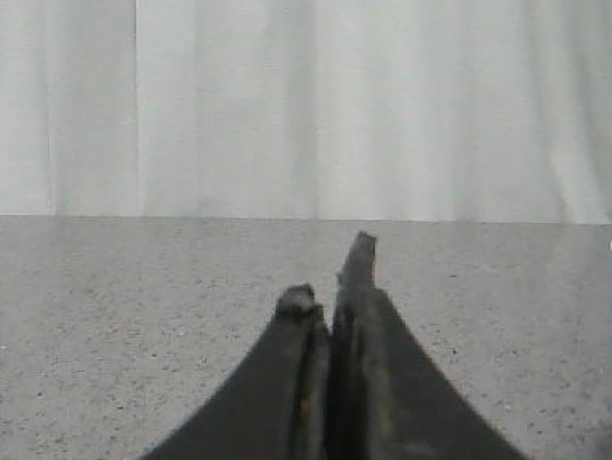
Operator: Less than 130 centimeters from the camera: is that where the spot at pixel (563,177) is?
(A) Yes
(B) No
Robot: A
